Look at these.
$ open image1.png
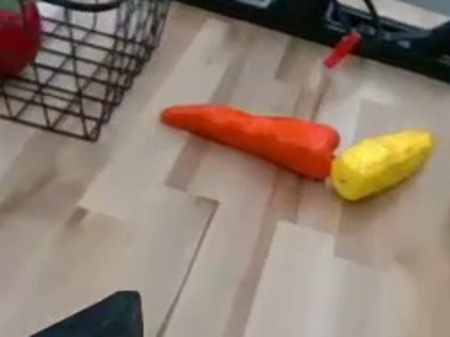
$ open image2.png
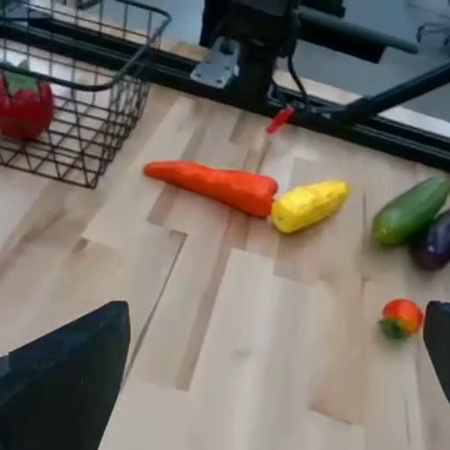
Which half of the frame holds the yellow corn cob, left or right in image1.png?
right

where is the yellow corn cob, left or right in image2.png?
right

